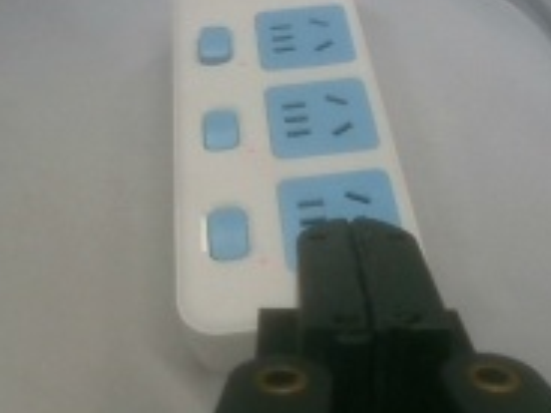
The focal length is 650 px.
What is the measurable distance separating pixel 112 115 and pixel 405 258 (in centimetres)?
19.3

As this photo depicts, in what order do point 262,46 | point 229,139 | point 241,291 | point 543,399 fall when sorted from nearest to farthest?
point 543,399, point 241,291, point 229,139, point 262,46

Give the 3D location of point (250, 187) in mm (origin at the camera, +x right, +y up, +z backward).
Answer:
(-8, 6, -201)

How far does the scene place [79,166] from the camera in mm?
249

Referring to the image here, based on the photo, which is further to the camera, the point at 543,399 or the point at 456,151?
the point at 456,151

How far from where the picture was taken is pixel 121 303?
0.698 ft

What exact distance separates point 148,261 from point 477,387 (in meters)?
0.17

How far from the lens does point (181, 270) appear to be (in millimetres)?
185

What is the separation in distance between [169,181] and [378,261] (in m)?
0.16

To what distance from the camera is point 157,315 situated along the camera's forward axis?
0.687ft

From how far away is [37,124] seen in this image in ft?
0.87

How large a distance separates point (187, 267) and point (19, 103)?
133 mm

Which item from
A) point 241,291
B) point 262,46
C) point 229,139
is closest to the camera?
point 241,291

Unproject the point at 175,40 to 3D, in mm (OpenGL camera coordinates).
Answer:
(-38, 62, -249)

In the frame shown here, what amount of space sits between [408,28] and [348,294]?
0.23 metres

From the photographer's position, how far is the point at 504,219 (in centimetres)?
22.3

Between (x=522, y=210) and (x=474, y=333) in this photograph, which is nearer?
(x=474, y=333)

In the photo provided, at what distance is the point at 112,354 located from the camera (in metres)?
0.20

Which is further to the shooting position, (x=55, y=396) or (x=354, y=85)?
(x=354, y=85)

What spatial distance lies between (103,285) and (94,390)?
3.6 centimetres

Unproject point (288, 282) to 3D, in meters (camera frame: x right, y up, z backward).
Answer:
(0.004, -0.021, -0.179)

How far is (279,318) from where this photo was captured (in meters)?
0.09

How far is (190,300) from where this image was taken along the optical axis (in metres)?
0.18
